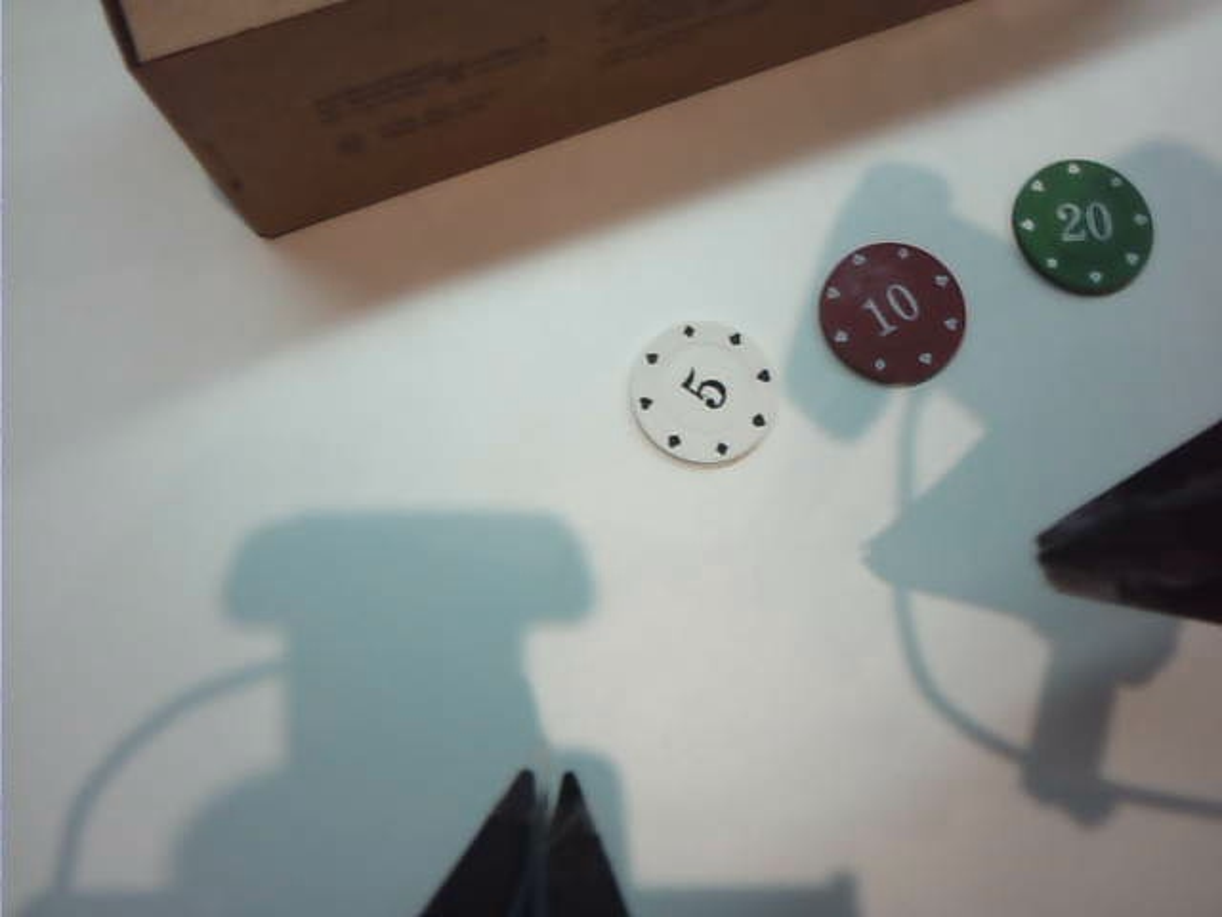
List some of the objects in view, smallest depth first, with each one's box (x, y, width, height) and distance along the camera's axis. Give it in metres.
- brown cardboard box: [103, 0, 859, 237]; 0.199 m
- white poker chip: [630, 323, 149, 141]; 0.228 m
- dark red poker chip: [819, 243, 147, 143]; 0.235 m
- green poker chip: [1014, 160, 139, 134]; 0.242 m

